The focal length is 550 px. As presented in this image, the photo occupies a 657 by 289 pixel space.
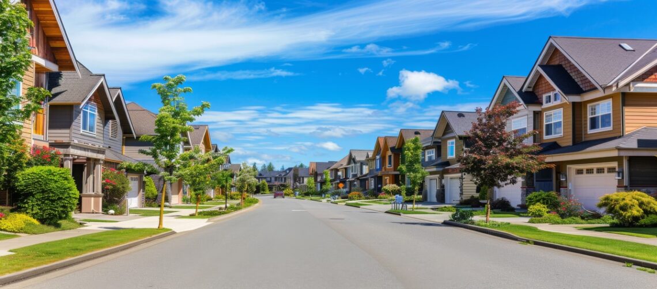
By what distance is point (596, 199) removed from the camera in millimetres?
27672

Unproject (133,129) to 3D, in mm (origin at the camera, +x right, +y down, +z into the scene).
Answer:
(-12628, -951, 35375)

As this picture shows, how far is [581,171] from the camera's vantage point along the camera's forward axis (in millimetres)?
29016

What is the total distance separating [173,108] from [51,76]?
10611 millimetres

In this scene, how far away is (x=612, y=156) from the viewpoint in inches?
966

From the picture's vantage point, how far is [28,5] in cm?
2194

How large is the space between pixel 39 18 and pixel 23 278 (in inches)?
652

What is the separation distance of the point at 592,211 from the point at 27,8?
26.7 meters

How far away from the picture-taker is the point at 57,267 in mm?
10977

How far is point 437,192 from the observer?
49594mm

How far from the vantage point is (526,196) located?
33.1 m

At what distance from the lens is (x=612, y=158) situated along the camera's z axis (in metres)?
25.8

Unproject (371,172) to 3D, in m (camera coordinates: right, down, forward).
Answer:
(6.24, 4.14, 79.38)

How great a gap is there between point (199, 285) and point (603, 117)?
979 inches

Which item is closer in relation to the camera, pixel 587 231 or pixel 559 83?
pixel 587 231

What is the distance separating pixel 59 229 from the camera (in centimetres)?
1873

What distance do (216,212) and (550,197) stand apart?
61.7ft

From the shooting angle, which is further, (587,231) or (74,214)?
(74,214)

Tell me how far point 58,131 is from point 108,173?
4477 mm

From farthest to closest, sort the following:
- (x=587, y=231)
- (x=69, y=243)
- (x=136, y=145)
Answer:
(x=136, y=145) → (x=587, y=231) → (x=69, y=243)

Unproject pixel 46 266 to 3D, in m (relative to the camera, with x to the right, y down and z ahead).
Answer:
(-5.47, 2.38, 10.60)

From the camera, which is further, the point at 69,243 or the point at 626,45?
the point at 626,45

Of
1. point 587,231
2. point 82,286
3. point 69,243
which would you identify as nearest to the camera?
point 82,286
